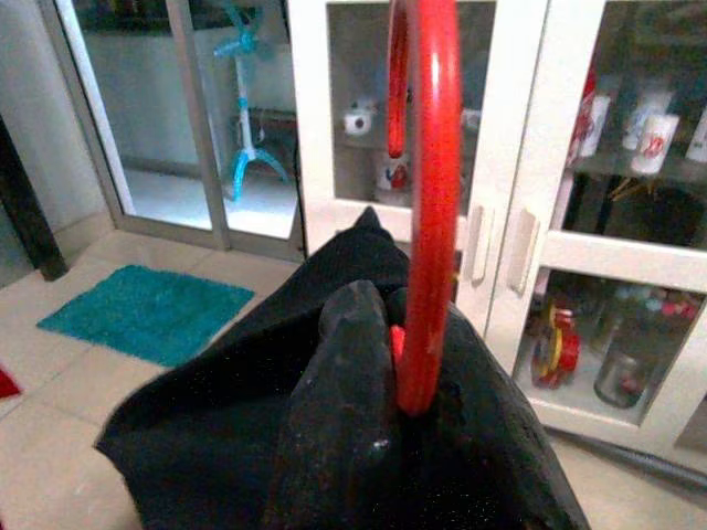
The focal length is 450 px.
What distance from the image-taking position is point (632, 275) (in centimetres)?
64.2

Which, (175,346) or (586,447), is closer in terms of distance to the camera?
(586,447)

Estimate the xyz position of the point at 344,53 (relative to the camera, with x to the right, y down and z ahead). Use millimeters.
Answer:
(-14, -314, 677)

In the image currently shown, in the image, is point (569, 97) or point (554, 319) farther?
point (554, 319)

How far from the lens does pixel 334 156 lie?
2.414 ft

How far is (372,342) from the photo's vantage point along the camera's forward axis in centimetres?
6.7

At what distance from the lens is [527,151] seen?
0.613 metres

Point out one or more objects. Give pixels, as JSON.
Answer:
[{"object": "red hanger", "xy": [425, 198]}]

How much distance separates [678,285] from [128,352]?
1.108 m

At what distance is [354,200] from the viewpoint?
0.775 m

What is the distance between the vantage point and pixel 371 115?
0.760 metres

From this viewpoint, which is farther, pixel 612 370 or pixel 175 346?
pixel 175 346

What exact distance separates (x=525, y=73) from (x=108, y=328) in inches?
43.42

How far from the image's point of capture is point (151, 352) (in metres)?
1.062

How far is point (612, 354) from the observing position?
764 mm

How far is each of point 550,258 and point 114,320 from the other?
1.057 m

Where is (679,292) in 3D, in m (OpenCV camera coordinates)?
(0.479, 0.048, 0.650)

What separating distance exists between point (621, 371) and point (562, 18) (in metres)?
0.577
